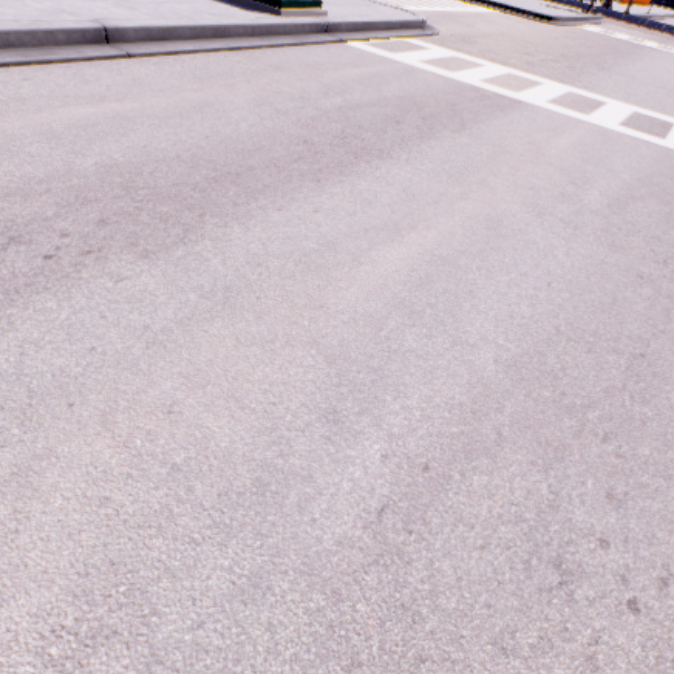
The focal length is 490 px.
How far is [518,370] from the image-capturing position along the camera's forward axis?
2.99 m

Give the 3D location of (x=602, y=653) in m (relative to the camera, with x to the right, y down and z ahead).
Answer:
(1.01, 1.21, 1.70)

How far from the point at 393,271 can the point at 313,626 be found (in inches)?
103

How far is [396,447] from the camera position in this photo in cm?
241

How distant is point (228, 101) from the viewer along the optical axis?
6509 millimetres

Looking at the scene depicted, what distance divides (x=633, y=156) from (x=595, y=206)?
271 centimetres

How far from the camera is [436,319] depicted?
3.33m

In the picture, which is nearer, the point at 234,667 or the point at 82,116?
the point at 234,667

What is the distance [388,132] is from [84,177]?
3.67 meters

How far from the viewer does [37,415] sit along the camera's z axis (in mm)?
2376

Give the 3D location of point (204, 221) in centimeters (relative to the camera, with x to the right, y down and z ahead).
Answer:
(-99, -86, 401)

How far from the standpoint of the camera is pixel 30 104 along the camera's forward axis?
18.0 ft

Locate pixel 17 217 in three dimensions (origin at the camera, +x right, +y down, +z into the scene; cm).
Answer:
(-216, -80, 373)

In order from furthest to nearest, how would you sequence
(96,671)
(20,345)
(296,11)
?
(296,11)
(20,345)
(96,671)

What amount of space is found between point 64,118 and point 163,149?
1098 mm

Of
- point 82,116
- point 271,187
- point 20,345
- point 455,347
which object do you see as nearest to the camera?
point 20,345

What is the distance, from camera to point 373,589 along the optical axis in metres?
1.84

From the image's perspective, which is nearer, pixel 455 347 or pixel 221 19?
pixel 455 347

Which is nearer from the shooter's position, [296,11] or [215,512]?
[215,512]

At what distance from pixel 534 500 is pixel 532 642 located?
2.19ft

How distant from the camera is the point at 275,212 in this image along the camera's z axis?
14.1ft

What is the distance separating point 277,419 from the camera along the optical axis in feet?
8.15

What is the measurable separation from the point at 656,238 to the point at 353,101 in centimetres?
454
